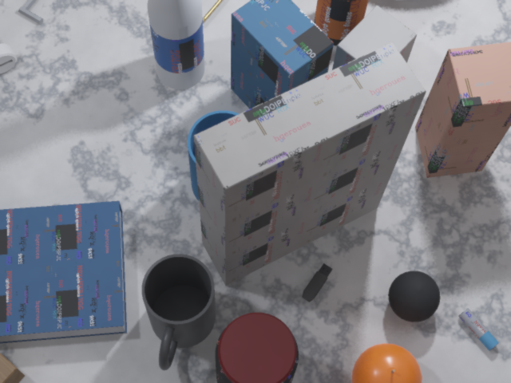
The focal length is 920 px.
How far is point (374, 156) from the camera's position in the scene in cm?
89.6

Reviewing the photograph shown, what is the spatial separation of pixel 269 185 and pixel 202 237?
23.1cm

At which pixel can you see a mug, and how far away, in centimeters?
(179, 300), 102.1 centimeters

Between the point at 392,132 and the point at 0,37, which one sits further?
the point at 0,37

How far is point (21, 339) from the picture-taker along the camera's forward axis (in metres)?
1.000

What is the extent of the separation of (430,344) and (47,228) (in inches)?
17.44

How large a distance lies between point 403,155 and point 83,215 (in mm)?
383

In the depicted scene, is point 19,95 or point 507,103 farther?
point 19,95

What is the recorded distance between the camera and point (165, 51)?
1.046 metres

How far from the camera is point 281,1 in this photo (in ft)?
3.215

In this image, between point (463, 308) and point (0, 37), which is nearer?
point (463, 308)

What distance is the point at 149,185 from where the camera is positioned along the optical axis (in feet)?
3.530

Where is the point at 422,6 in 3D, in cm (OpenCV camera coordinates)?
(21.5, -23.7, 118.0)

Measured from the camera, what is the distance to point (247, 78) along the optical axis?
1055 mm

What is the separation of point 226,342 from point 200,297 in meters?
0.155

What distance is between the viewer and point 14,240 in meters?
1.011

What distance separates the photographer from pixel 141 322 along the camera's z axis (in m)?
1.014

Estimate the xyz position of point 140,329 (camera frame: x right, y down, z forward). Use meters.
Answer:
(-0.127, 0.152, 1.011)
